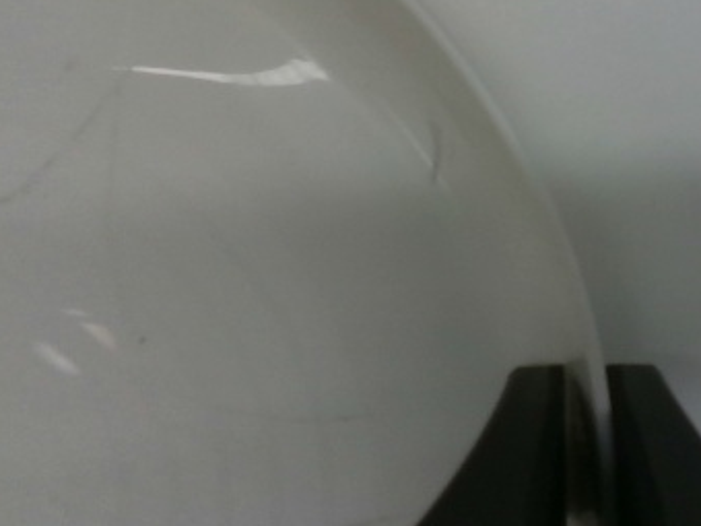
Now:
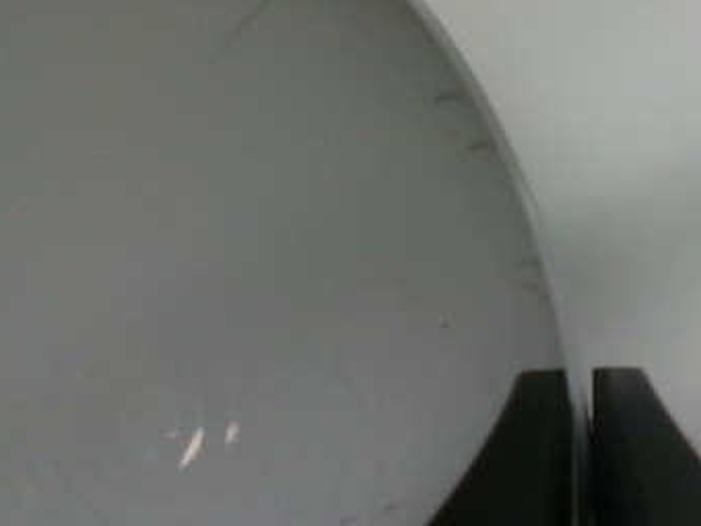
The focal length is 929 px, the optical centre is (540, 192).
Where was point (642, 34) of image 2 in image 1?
out of view
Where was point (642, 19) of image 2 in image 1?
out of view
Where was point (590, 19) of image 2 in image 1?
out of view
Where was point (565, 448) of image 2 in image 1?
on the gripper
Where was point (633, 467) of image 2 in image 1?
on the gripper
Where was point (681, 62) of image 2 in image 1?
out of view
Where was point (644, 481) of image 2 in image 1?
on the gripper
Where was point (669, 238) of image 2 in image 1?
out of view
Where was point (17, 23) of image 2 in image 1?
out of view
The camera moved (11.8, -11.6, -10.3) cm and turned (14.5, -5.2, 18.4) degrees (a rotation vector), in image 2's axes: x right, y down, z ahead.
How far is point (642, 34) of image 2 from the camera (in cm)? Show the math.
Same point in image 1: out of view, so can't triangulate
Depth by eye: about 22.2 cm
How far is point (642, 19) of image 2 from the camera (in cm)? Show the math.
Same point in image 1: out of view, so can't triangulate
Depth by eye: about 22.2 cm
